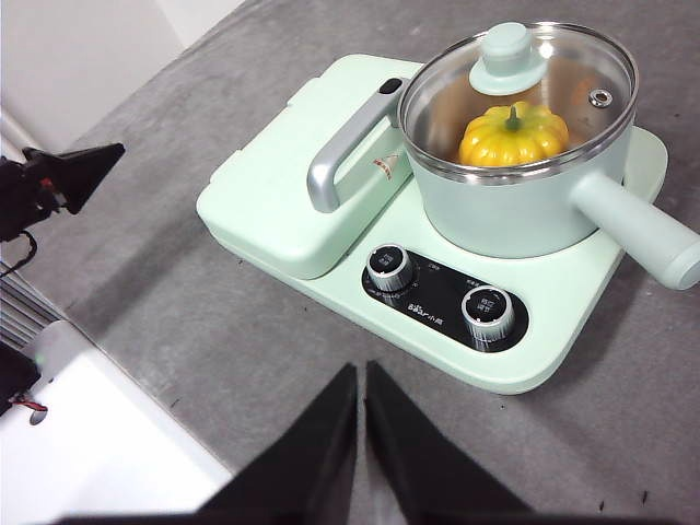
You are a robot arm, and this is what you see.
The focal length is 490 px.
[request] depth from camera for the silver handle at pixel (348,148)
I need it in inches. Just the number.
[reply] 15.5
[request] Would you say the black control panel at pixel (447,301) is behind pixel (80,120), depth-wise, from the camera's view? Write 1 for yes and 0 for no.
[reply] 0
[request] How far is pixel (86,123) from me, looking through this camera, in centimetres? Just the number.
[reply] 142.4
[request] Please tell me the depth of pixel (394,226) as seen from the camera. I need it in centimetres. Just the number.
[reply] 42.1
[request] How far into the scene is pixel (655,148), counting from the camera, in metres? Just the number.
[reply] 0.388
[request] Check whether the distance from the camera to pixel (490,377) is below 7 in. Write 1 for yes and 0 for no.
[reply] 0
